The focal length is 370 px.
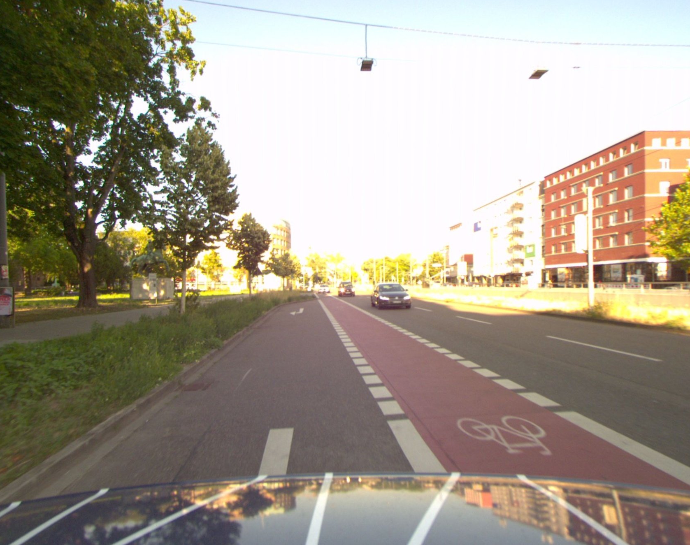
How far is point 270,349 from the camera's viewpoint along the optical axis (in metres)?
9.54

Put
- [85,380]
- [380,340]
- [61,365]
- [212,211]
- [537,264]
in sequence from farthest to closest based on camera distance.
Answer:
[537,264], [212,211], [380,340], [61,365], [85,380]

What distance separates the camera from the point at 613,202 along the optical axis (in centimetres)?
5514

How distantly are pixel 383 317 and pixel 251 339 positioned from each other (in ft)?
22.9

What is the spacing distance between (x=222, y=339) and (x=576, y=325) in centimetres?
1105

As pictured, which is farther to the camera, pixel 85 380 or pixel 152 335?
pixel 152 335

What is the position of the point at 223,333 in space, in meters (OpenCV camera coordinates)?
(-3.22, 1.63, 9.68)

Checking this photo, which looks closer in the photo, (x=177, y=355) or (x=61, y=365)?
(x=61, y=365)

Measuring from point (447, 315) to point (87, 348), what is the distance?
13.7m

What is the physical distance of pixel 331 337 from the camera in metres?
11.4

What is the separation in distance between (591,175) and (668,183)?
1066 centimetres

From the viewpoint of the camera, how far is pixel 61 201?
1764 cm

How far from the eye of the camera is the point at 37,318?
15032 mm

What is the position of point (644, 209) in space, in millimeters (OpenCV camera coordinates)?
(38200, -7894, 50188)

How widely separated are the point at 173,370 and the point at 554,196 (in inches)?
2966

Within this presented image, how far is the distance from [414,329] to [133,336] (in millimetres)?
8284

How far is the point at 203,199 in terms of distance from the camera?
12.5 metres

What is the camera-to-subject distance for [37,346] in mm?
8489

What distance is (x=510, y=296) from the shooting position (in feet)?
85.9

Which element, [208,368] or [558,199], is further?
[558,199]

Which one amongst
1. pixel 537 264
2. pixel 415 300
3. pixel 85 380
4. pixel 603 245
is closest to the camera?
pixel 85 380

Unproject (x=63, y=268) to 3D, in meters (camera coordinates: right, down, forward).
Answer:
(-43.00, -0.48, 55.28)

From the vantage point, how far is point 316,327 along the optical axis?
14.2m
